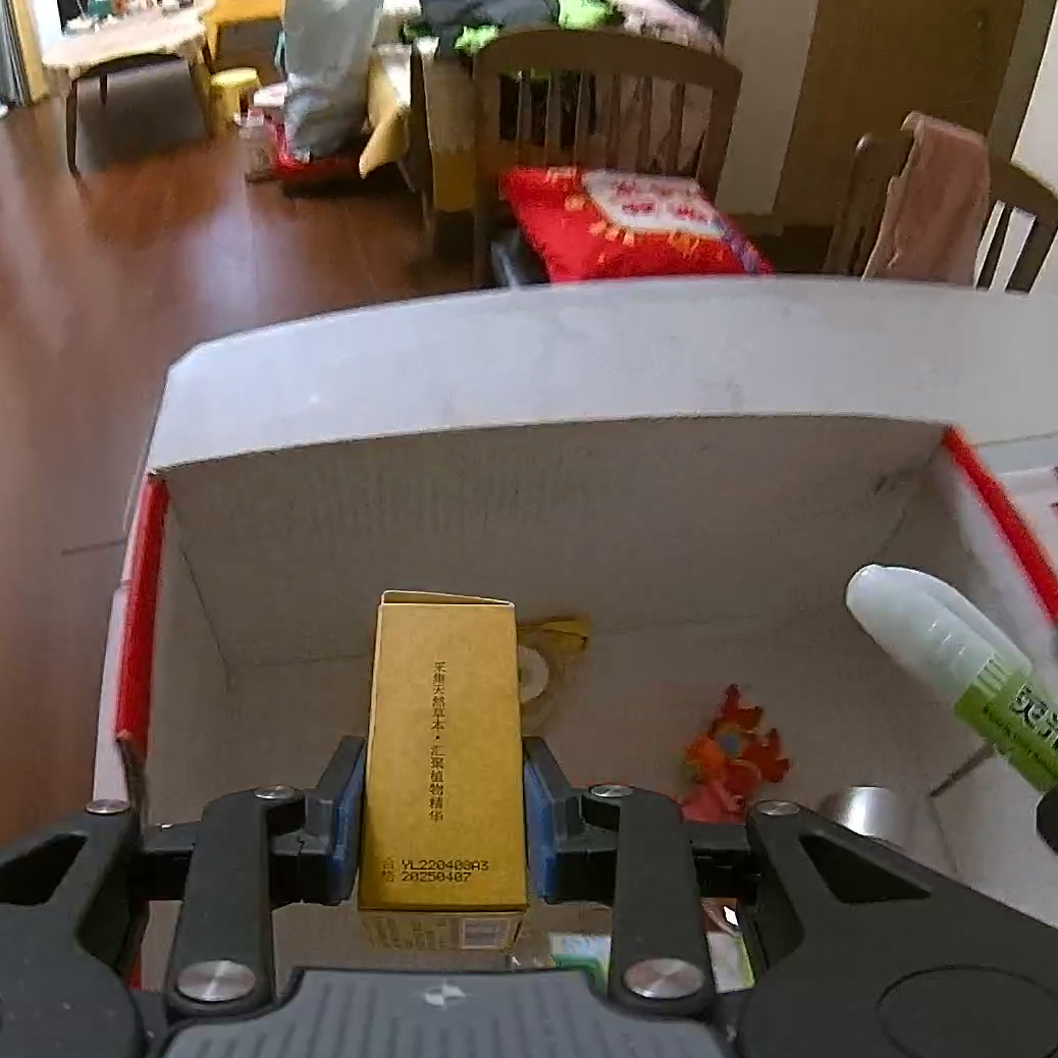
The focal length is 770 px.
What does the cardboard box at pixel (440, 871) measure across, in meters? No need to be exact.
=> About 0.03 m
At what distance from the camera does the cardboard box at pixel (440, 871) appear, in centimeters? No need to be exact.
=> About 12 cm
